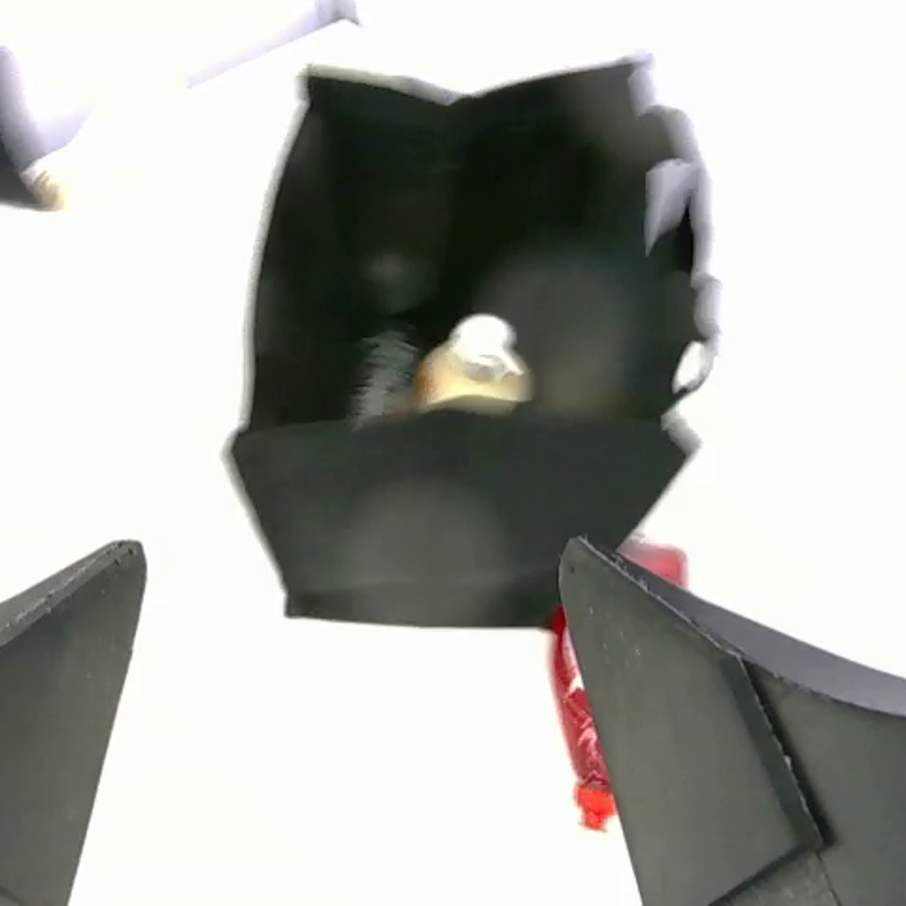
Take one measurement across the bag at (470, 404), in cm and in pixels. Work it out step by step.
True size: about 35.1 cm
Edge pixels: (467, 626), (475, 97)
Apparent size = sqrt((475 - 467)^2 + (626 - 97)^2) = 529 px
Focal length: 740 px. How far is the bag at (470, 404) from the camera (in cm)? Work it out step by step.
Depth = focal length * true size / apparent size = 740 * 35.1 / 529 = 49.1 cm
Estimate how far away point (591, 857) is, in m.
0.488
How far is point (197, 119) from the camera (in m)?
0.811
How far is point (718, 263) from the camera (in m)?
0.652
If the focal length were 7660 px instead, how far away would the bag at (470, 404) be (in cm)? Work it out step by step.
Depth = focal length * true size / apparent size = 7660 * 35.1 / 529 = 508.3 cm
